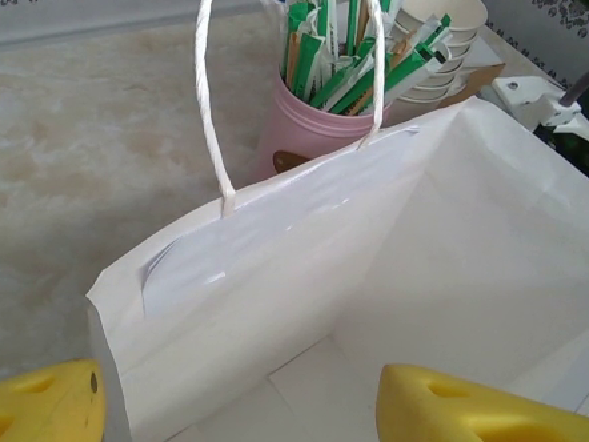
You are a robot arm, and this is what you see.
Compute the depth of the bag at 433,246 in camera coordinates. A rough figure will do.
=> around 33 cm
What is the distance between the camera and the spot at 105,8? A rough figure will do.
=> around 68 cm
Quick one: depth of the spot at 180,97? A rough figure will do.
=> around 62 cm
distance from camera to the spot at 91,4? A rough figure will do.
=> around 66 cm
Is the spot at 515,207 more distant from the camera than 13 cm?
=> yes
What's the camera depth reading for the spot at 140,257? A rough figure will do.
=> around 18 cm
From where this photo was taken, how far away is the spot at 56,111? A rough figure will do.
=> around 56 cm
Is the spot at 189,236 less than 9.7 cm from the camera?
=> no
